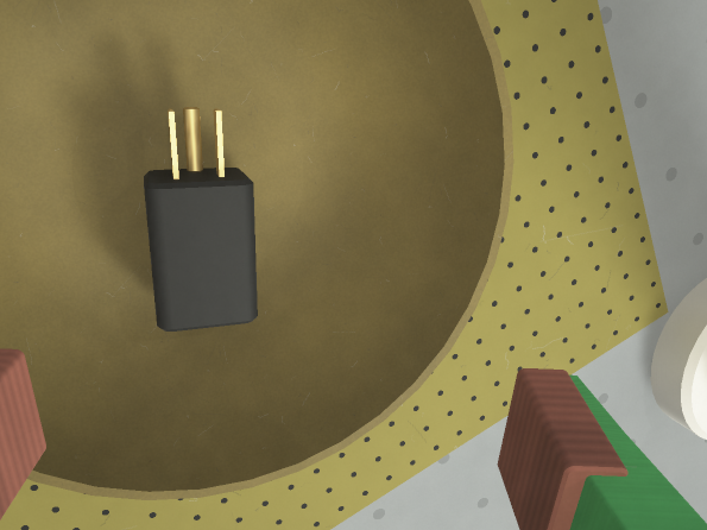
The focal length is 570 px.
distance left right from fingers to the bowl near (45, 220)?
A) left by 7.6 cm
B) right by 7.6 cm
A
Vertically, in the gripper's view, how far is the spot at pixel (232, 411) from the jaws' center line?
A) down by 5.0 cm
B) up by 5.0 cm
A
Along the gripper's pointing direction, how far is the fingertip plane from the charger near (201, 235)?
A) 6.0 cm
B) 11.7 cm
A
